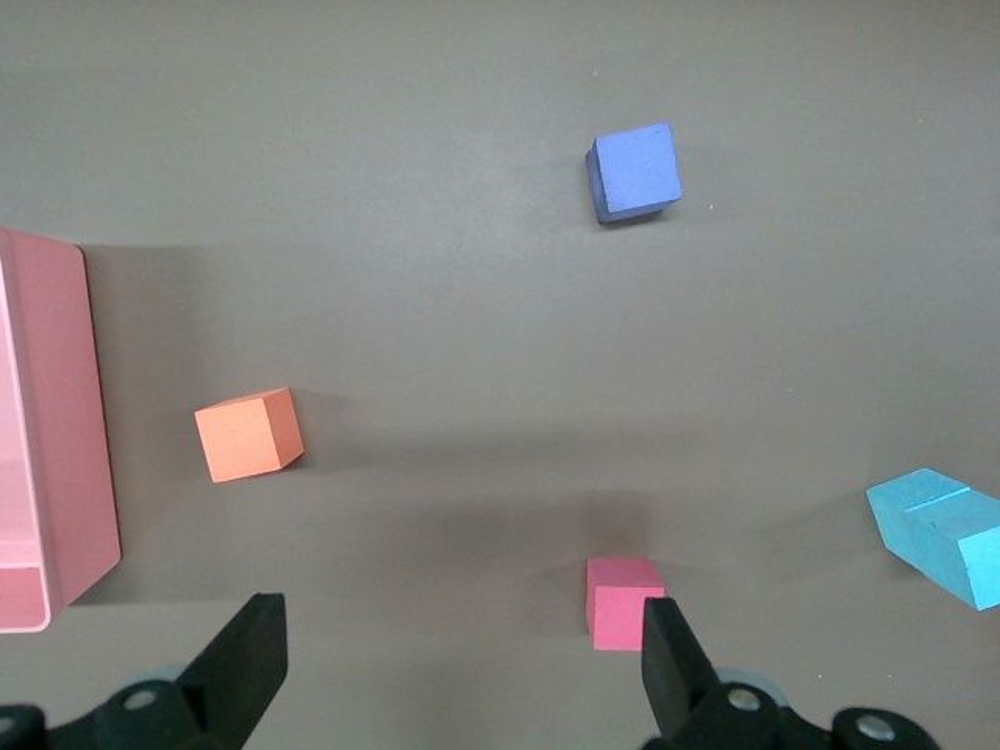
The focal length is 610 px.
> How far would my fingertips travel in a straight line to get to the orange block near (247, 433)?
39 cm
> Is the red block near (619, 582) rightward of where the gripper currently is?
Yep
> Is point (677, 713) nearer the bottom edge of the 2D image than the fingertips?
Yep
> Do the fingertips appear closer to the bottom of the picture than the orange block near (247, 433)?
Yep
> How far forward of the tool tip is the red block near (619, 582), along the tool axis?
35 cm
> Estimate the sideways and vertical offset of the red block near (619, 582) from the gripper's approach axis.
Right by 11 cm, down by 14 cm
